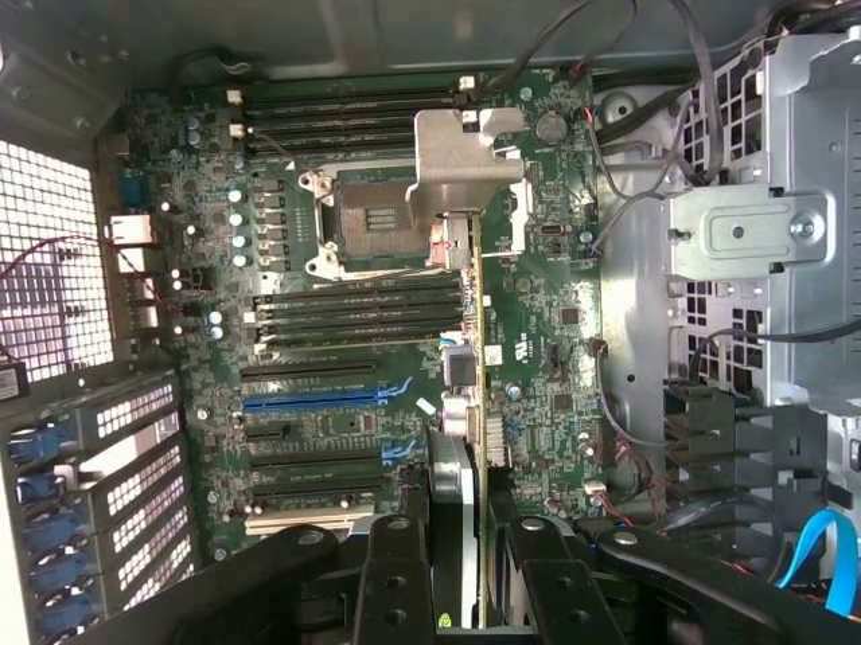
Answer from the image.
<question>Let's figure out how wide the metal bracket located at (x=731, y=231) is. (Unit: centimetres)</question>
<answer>5 centimetres</answer>
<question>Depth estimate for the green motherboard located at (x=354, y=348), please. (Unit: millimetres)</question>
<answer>353 millimetres</answer>
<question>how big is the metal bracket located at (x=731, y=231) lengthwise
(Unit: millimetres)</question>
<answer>85 millimetres</answer>
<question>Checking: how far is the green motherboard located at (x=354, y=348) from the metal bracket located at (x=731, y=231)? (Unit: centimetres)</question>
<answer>23 centimetres</answer>
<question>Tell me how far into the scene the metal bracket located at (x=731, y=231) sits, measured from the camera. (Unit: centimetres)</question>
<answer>27 centimetres</answer>
